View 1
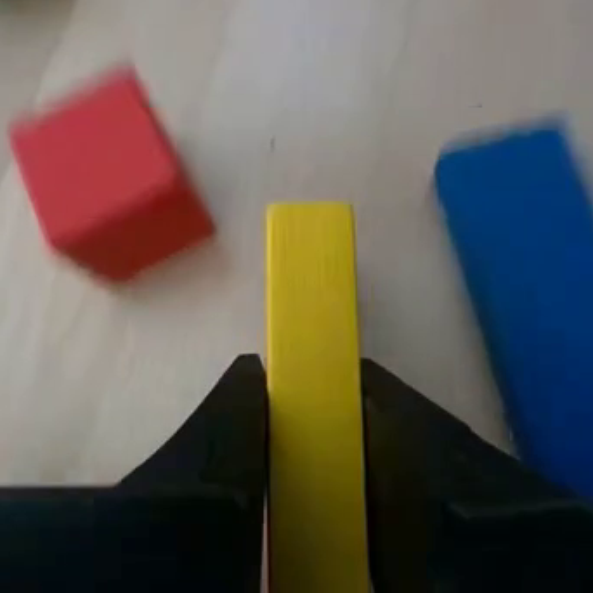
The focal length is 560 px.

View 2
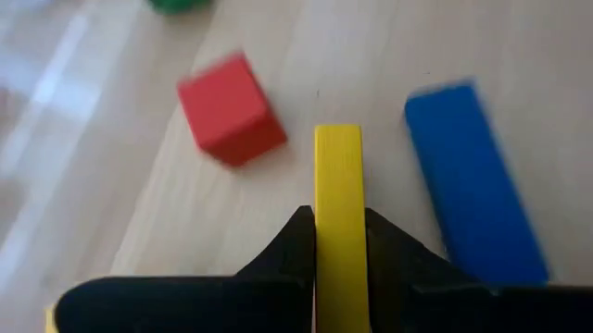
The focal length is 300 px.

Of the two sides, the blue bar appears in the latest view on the right.
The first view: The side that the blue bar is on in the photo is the right.
